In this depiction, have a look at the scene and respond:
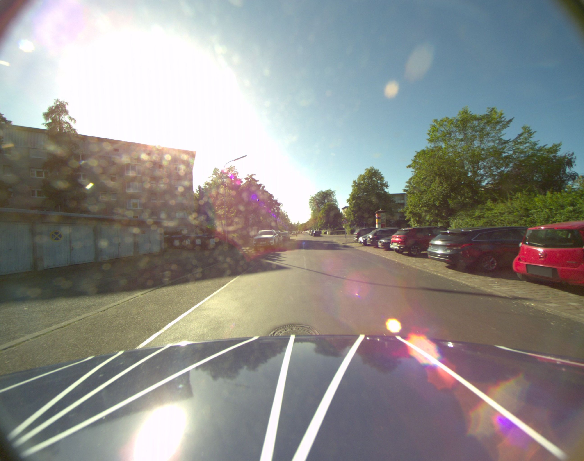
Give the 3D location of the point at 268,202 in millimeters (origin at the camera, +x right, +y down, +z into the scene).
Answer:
(-4646, -5677, 37728)

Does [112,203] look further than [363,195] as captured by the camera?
No

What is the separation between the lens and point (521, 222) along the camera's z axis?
1085cm

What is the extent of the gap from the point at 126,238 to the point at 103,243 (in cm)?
173

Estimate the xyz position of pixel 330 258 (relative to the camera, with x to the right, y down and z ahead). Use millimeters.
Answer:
(2192, 1528, 12061)

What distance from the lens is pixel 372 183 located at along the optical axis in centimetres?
5367

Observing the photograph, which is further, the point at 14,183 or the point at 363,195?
the point at 363,195

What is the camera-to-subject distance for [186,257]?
14.4m

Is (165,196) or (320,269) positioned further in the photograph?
(165,196)

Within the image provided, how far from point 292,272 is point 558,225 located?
12.0 metres

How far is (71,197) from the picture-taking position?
86.3 feet

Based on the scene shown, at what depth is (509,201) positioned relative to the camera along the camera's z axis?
1337 centimetres

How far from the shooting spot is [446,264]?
6.92 m

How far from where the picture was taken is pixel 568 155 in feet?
166

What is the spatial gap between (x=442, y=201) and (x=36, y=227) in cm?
2450

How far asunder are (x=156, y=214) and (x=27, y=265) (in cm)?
2748

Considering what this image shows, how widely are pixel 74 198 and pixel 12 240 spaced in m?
22.5

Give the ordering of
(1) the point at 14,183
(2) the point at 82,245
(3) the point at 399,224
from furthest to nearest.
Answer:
(3) the point at 399,224
(1) the point at 14,183
(2) the point at 82,245

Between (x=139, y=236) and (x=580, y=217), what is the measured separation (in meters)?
24.7

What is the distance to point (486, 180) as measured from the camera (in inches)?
593

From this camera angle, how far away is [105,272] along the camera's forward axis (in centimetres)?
986

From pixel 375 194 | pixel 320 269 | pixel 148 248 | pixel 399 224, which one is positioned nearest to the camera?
pixel 320 269

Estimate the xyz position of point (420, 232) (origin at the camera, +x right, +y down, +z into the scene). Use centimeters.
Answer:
(669, 1, 1073)
